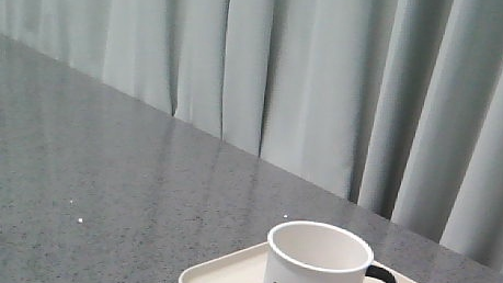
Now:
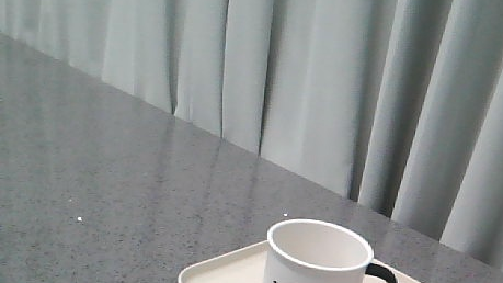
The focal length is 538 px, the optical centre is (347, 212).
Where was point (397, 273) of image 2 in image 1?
[397, 275]
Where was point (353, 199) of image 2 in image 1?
[353, 201]
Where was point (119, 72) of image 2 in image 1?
[120, 74]
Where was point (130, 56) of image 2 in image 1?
[131, 57]
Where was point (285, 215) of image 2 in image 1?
[285, 217]
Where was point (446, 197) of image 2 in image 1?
[446, 199]
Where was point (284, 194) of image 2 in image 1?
[284, 196]
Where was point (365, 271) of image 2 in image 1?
[365, 273]
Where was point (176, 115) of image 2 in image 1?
[177, 116]
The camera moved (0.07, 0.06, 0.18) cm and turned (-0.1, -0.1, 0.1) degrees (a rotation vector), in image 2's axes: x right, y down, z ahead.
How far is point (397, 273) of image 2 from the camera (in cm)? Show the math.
In image 1: (397, 275)
Lens distortion: small
Without the rotation = (397, 275) rotated by (0.1, 0.1, -0.1) degrees = (398, 274)
Shift in x = 398 - 397 = 1 px, too small to triangulate
Depth ≈ 61.7 cm
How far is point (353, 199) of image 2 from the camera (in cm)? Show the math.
In image 1: (353, 201)
Lens distortion: small
Without the rotation = (353, 201) rotated by (0.1, 0.1, -0.1) degrees = (354, 200)
Shift in x = 354 - 353 = 1 px, too small to triangulate
Depth ≈ 85.7 cm
